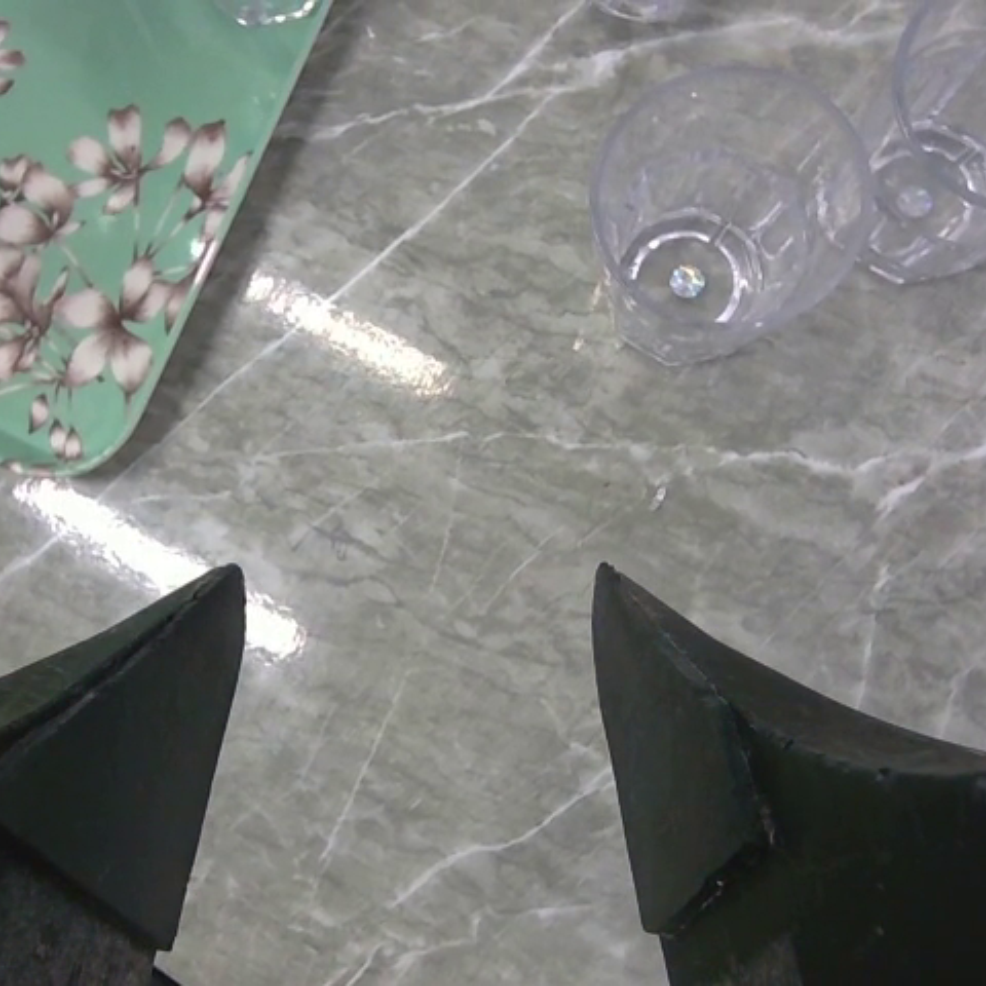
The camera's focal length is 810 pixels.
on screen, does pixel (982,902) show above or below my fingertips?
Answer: Pixel (982,902) appears below the fingertips in the picture.
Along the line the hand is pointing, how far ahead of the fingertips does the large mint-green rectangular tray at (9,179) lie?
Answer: The large mint-green rectangular tray at (9,179): 0.27 meters.
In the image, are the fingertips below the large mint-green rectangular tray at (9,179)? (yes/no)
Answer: Yes.
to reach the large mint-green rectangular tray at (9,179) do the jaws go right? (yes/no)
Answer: No.
